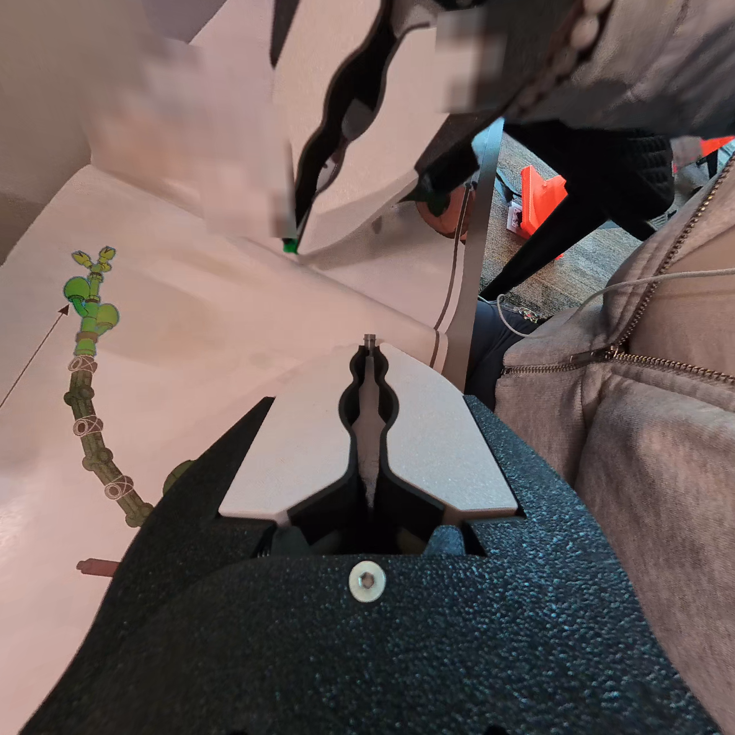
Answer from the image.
Question: Given the white printed sheet near (222, 318) and point (582, 266), return the one closer to the camera.
Answer: the white printed sheet near (222, 318)

Question: What's the depth to point (9, 270)?
Answer: 4.3 in

Question: Who's closer to the camera, point (328, 350) or point (404, 101)?
Answer: point (404, 101)

Question: What's the depth to point (59, 667)?
Answer: 3.6 in

Question: In three-dimensional space, how far apart are the white printed sheet near (222, 318) and point (328, 350)?
Answer: 1.8 in

Question: Is point (341, 236) less than 2 in from the camera?
Answer: no

Question: Could you estimate how far point (318, 4) is from the camera?
Answer: 3.9 in

